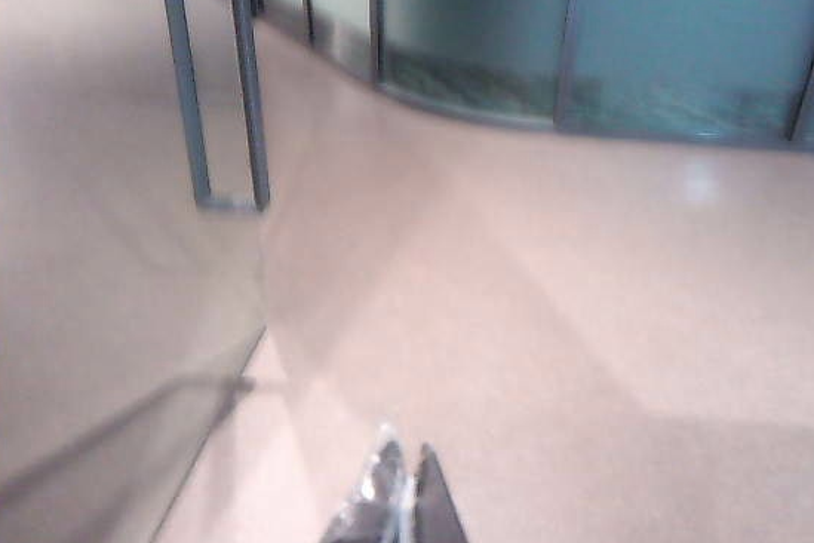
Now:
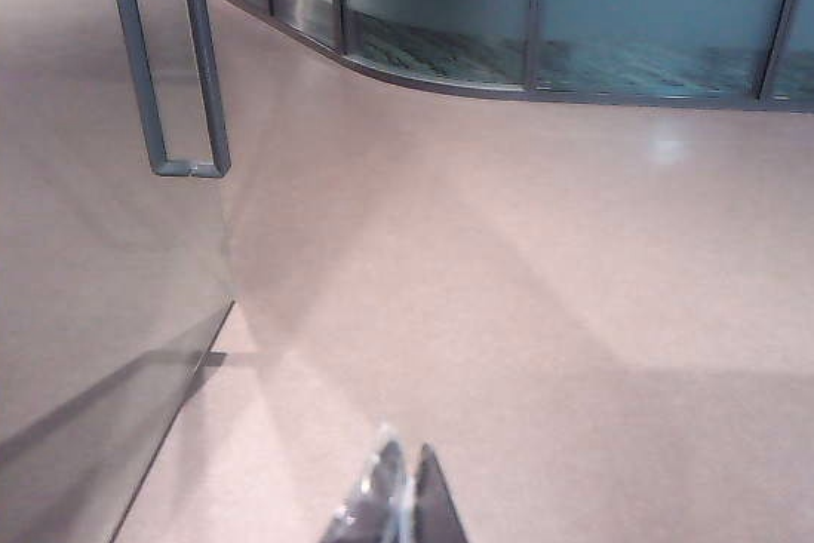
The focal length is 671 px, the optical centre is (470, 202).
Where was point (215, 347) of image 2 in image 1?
[246, 373]
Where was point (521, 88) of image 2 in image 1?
[552, 122]
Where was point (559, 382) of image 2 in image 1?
[580, 425]
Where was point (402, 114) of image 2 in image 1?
[434, 144]
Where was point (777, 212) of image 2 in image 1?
[806, 259]
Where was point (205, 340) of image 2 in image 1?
[236, 366]
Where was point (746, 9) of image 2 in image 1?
[780, 52]
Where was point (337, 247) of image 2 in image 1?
[365, 276]
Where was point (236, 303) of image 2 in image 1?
[267, 330]
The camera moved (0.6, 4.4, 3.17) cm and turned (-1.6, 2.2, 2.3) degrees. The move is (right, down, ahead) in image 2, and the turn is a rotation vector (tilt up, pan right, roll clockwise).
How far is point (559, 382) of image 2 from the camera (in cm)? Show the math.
Match in image 1: (580, 425)
Lens distortion: small
With the camera's turn undone = (580, 425) rotated by (1.6, -2.2, -2.3) degrees = (561, 399)
Parallax in y = 399 - 382 = 17 px
Pixels from centre = 399 - 202 = 197 px
Depth = (focal length * move down - pixels from centre * move ahead) / parallax = (671 * 4.4 - 197 * 3.17) / 17 = (2952.4 - 624.49) / 17 = 2327.91 / 17 = 136.9 cm
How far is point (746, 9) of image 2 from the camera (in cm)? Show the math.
Match in image 1: (780, 52)
Lens distortion: small
With the camera's turn undone = (780, 52) rotated by (1.6, -2.2, -2.3) degrees = (745, 23)
Parallax in y = 23 - 9 = 14 px
Pixels from centre = 23 - 202 = -179 px
Depth = (focal length * move down - pixels from centre * move ahead) / parallax = (671 * 4.4 - (-179) * 3.17) / 14 = (2952.4 - (-567.43)) / 14 = 3519.83 / 14 = 251.4 cm
